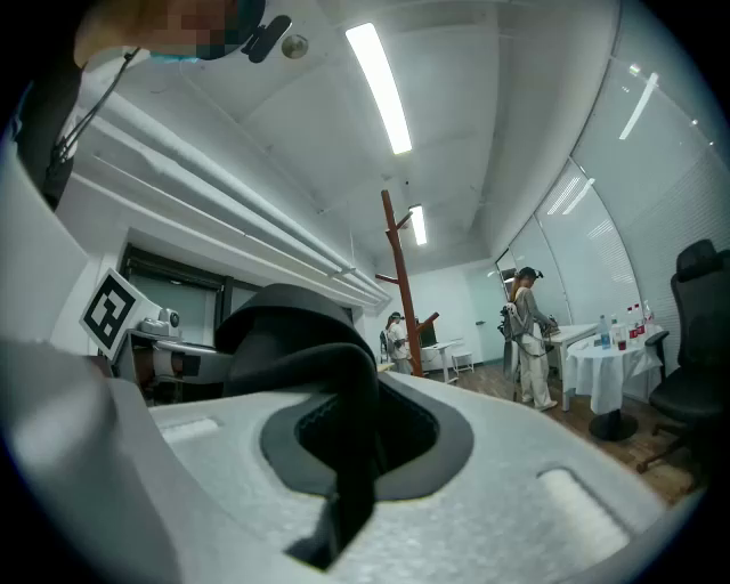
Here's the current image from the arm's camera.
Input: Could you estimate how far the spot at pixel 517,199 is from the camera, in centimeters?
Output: About 225.7cm.
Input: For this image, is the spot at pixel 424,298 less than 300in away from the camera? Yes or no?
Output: Yes.
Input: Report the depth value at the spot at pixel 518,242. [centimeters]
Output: About 269.6cm.
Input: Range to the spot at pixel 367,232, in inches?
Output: It's 155.6in away.
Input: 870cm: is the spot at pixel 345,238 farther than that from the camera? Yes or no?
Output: No.
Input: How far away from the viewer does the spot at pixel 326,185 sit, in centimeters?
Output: Around 250.0cm.
